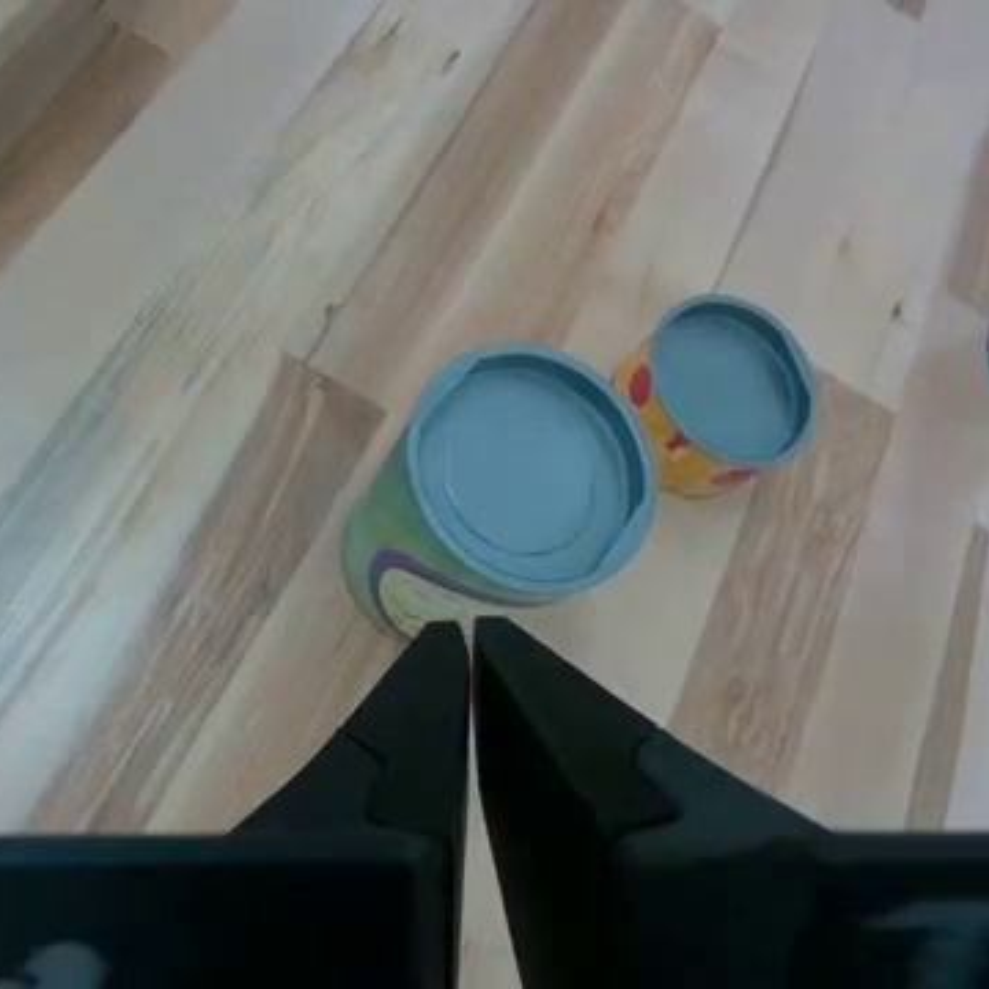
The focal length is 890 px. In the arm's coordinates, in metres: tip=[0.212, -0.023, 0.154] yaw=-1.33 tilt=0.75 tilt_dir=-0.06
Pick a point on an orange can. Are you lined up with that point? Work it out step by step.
Orange can: at (715, 383)
Spot straight below the gripper: (271, 762)
Offset right in the picture ≈ 0.144 m
Offset up in the picture ≈ 0.127 m
Picture right, in the arm's axes = (cos(yaw), sin(yaw)) = (cos(-1.33), sin(-1.33)) = (0.238, -0.971)
Picture up, in the arm's axes = (-sin(yaw), cos(yaw)) = (0.971, 0.238)
Move = offset right × picture right + offset up × picture up = 0.144 × (0.238, -0.971) + 0.127 × (0.971, 0.238) = (0.158, -0.110) m
New position = tip + move = (0.212, -0.023) + (0.158, -0.110) = (0.370, -0.133) m
Length of the move = √(0.158² + (-0.110)²) = 0.193 m
Lined up (within 0.02 m)? 0.193 ≥ 0.02, so no
